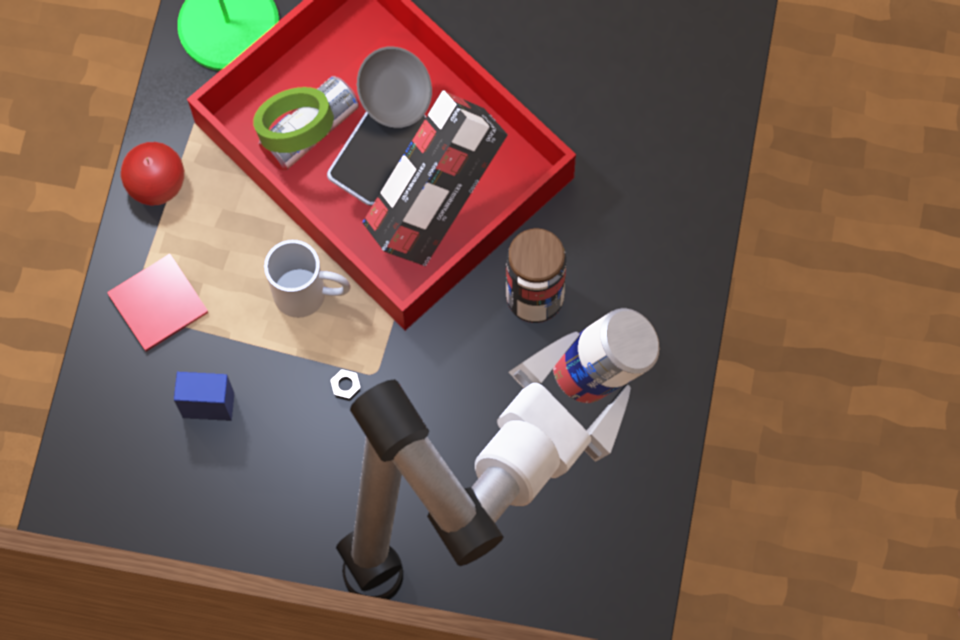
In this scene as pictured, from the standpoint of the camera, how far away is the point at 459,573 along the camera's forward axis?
262.0cm

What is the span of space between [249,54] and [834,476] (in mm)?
1337

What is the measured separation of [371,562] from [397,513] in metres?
0.177

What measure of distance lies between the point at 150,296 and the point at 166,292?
0.021 meters

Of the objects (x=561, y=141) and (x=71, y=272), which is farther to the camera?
(x=71, y=272)

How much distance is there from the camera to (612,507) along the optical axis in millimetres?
2645

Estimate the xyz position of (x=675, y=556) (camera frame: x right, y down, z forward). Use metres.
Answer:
(0.237, 0.287, 2.624)

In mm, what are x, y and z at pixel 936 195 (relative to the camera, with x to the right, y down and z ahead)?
(790, -216, 3746)

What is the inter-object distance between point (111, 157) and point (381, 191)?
3.980 ft

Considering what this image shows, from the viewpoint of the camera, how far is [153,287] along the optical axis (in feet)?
8.986

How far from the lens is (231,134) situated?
2736 mm

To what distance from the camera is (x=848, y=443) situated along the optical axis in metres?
3.599

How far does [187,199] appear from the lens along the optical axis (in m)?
2.789

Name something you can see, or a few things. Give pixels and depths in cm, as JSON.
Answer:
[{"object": "can", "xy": [607, 356], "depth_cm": 230.3}, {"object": "jar", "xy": [535, 275], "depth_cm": 258.4}]

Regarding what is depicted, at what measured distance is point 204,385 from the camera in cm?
262.4

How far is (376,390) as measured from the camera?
6.864 ft

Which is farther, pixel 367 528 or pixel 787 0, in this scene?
pixel 787 0
